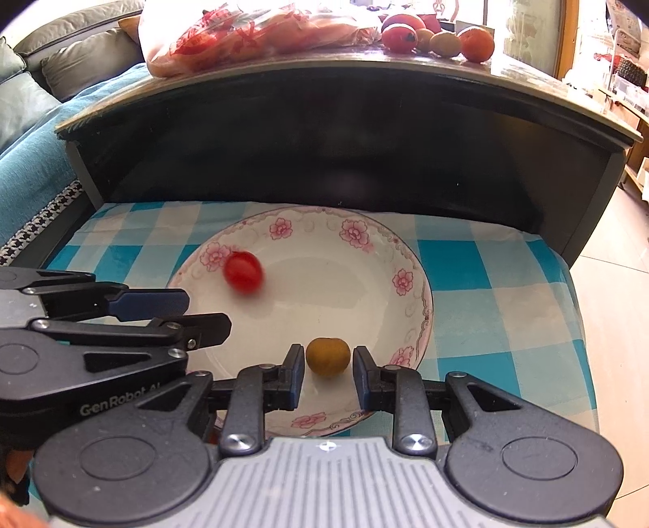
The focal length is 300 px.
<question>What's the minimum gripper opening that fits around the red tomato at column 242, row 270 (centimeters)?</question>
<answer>The red tomato at column 242, row 270: about 3.1 centimeters.</answer>
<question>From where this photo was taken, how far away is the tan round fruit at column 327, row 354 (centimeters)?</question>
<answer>I'd estimate 13.9 centimeters.</answer>
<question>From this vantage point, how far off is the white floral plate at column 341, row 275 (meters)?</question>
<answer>Roughly 0.223 meters.</answer>
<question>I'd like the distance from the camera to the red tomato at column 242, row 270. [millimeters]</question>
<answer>203 millimeters, roughly.</answer>
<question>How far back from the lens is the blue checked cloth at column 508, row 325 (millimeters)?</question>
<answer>That's 190 millimeters.</answer>
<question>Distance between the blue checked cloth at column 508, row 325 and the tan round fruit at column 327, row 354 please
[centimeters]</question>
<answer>It comes to 13.9 centimeters.</answer>
